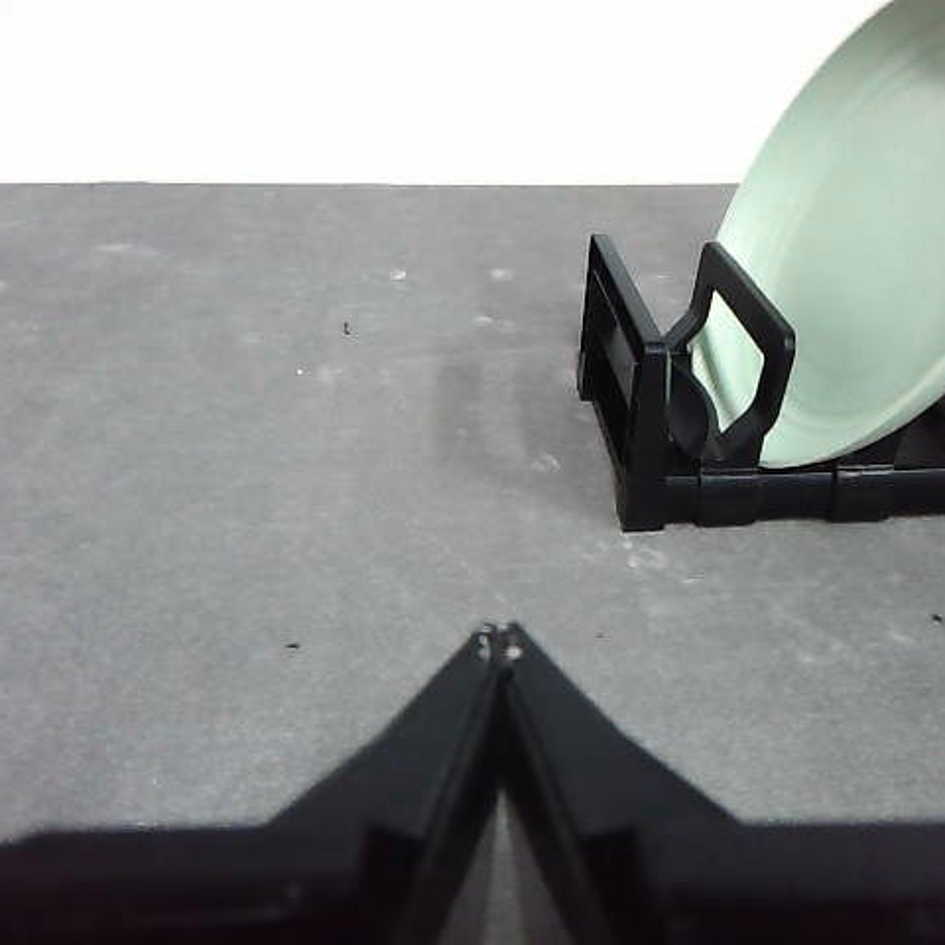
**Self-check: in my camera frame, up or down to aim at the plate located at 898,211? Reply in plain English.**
Up, in the camera frame.

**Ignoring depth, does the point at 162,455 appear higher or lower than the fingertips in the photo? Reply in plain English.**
The point at 162,455 is higher in the photo.

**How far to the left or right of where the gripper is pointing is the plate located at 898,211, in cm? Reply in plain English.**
15 cm right to line up with the plate located at 898,211.

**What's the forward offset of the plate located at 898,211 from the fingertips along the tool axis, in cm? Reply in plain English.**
25 cm or so.

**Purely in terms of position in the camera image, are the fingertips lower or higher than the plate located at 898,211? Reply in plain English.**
The fingertips are lower in the camera image.

